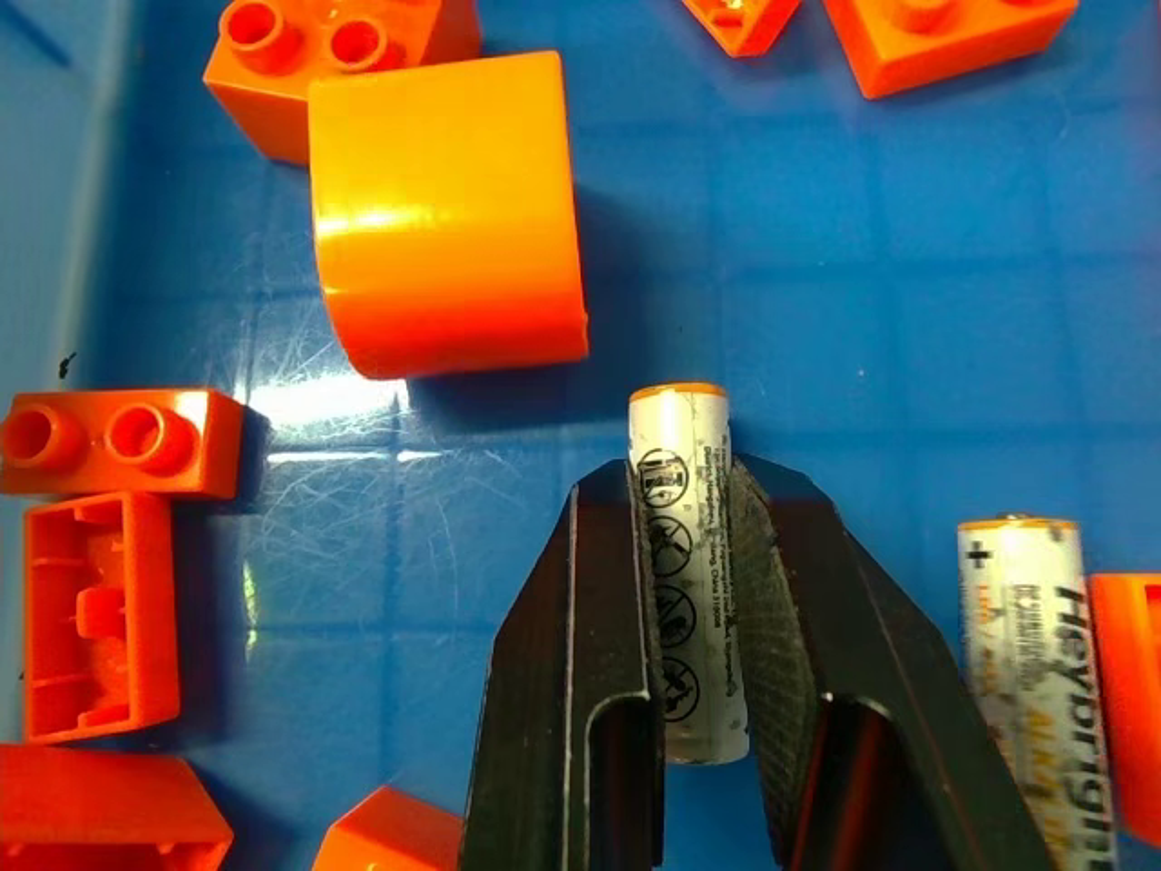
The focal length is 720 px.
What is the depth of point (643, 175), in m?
0.119
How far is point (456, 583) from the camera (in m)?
0.108
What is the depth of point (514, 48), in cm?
12.7
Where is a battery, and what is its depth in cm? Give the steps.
Pixel: (688, 563)
Opposite edges: (676, 383), (700, 763)
Size in the image = √((700 - 676)² + (763 - 383)²) = 381 px
Real size ≈ 4.9 cm
Distance = focal length × real size / size in the image = 720 × 4.9 / 381 = 9.3 cm
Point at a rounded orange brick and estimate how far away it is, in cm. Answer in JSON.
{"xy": [448, 211], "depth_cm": 8.7}
